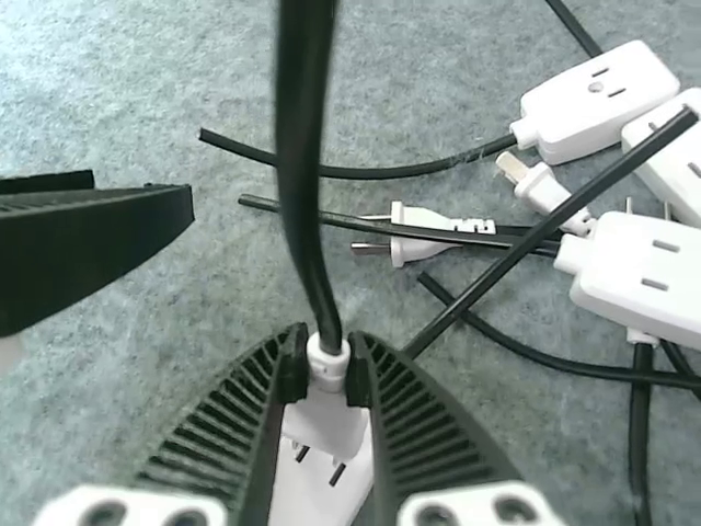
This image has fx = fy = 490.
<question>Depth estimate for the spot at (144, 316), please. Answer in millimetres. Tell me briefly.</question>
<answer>Close to 199 mm.</answer>
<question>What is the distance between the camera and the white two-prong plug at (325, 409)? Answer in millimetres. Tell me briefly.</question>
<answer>Roughly 126 mm.</answer>
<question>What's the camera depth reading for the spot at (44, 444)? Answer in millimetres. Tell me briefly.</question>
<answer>I'd estimate 180 mm.</answer>
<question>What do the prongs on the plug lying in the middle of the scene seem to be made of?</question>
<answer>They seem to be made of metal.</answer>
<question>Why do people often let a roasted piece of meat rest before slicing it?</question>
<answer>Resting helps the meat keep more of its juices when it is cut.</answer>
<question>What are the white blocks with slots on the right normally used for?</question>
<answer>Plugging in electrical devices.</answer>
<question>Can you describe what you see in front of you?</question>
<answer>I see several white plugs and white outlet blocks with black cords, spread over a mottled grey-green surface. My dark ribbed gripper fingers are at the bottom, closed around a white piece with a black cord rising from it. Some of the cords have cut ends.</answer>
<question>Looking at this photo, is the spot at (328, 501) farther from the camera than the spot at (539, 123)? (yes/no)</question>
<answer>no</answer>
